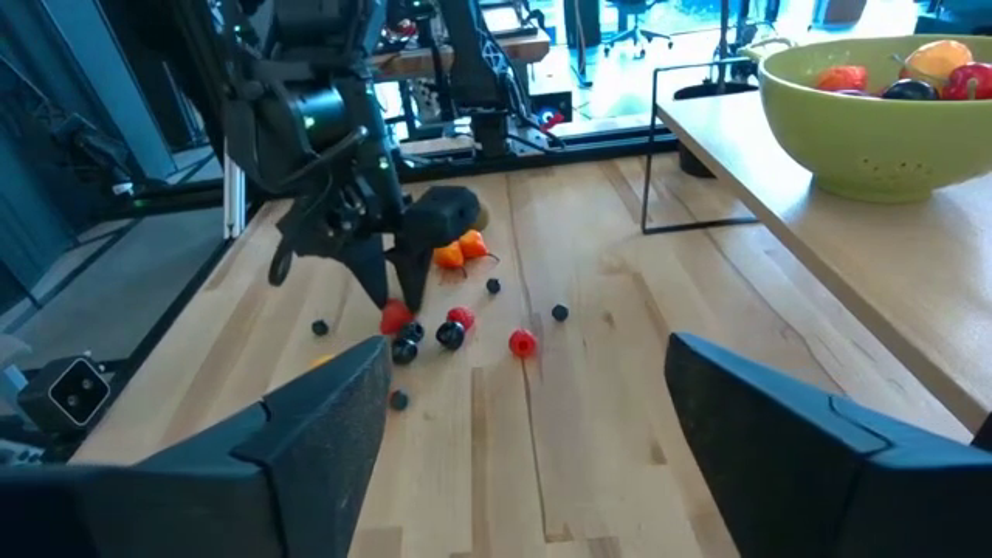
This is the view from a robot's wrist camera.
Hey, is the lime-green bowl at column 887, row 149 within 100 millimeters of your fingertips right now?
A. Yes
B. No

B

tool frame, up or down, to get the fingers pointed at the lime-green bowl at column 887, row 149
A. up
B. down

A

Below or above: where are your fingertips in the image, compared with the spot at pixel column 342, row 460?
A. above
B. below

A

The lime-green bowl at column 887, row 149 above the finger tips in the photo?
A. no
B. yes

B

